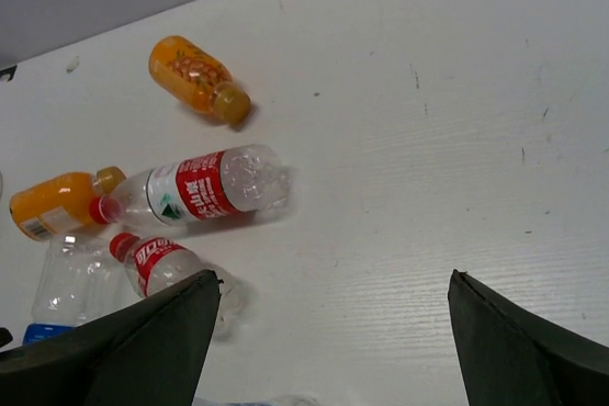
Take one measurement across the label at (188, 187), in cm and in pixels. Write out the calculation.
Actual span: about 5.8 cm
Endpoints: (183, 162), (196, 219)
Span in the image = sqrt((196 - 183)^2 + (219 - 162)^2) = 58 px
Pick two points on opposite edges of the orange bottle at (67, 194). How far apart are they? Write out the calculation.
Actual span: about 6.1 cm
Endpoints: (61, 176), (78, 227)
Span in the image = sqrt((78 - 61)^2 + (227 - 176)^2) = 54 px
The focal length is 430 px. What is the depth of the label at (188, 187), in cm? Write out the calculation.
Distance from the camera = focal length * actual span / span in the image = 430 * 5.8 / 58 = 43.0 cm
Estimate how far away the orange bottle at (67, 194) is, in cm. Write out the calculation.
Distance from the camera = focal length * actual span / span in the image = 430 * 6.1 / 54 = 48.6 cm
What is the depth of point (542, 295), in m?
0.320
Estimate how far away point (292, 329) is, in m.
0.386
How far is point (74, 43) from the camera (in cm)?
70.2
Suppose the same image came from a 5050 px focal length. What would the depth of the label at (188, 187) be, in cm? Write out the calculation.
Distance from the camera = focal length * actual span / span in the image = 5050 * 5.8 / 58 = 505.0 cm
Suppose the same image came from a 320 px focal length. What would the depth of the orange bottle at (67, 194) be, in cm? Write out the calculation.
Distance from the camera = focal length * actual span / span in the image = 320 * 6.1 / 54 = 36.1 cm
